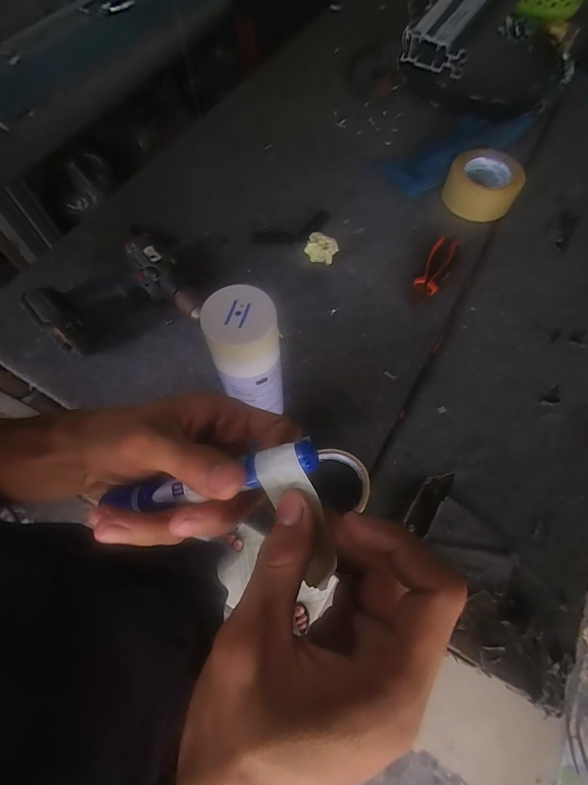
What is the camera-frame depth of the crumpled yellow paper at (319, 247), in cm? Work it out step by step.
Edges: (307, 238), (338, 252)
Physical span parallel to the image plane ≈ 5.2 cm
Span in pixels = sqrt((338 - 307)^2 + (252 - 238)^2) = 34 px
Focal length ≈ 370 px
Distance = focal length * physical span / span in pixels = 370 * 5.2 / 34 = 56.6 cm
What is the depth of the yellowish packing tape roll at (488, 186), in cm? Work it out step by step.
Edges: (442, 186), (523, 186)
Physical span parallel to the image plane ≈ 13.6 cm
Span in pixels = 523 - 442 = 81 px
Distance = focal length * physical span / span in pixels = 370 * 13.6 / 81 = 62.1 cm
